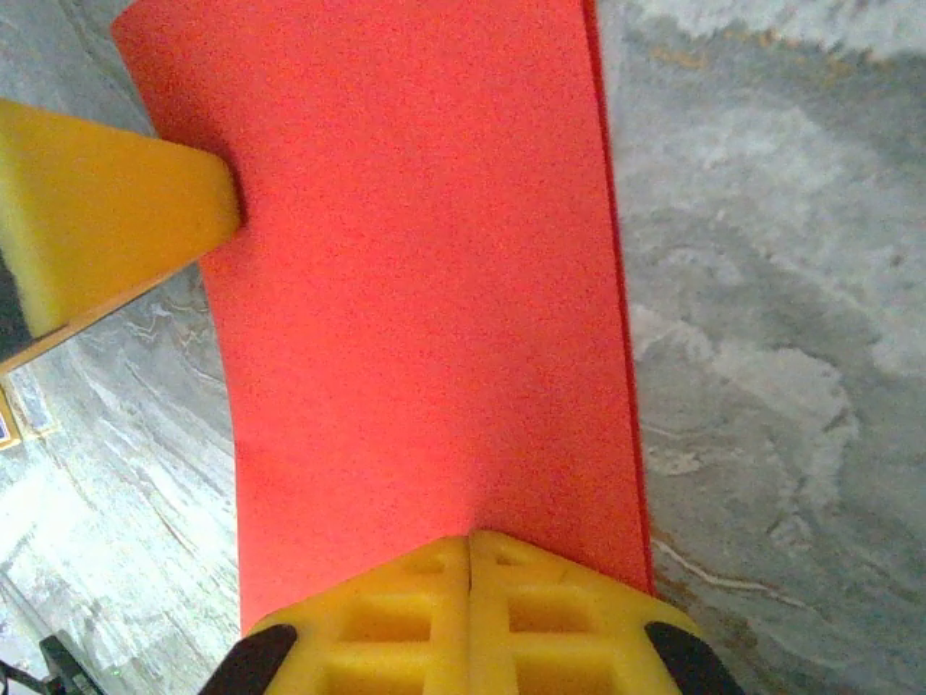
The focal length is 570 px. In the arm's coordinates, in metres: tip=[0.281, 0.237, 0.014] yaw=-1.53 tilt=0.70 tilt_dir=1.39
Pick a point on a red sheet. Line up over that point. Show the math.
Red sheet: at (415, 293)
Where the gripper would land: (478, 556)
Error right in the image ≈ -0.010 m
Error up in the image ≈ 0.044 m
Image right, in the arm's axes = (cos(yaw), sin(yaw)) = (cos(-1.53), sin(-1.53)) = (0.041, -0.999)
Image up, in the arm's axes = (-sin(yaw), cos(yaw)) = (0.999, 0.041)
Move = error right × image right + error up × image up = -0.010 × (0.041, -0.999) + 0.044 × (0.999, 0.041) = (0.044, 0.012) m
New position = tip + move = (0.281, 0.237) + (0.044, 0.012) = (0.325, 0.249) m
Length of the move = √(0.044² + 0.012²) = 0.046 m
Lined up to begin with (within 0.02 m)? 0.046 ≥ 0.02, so no
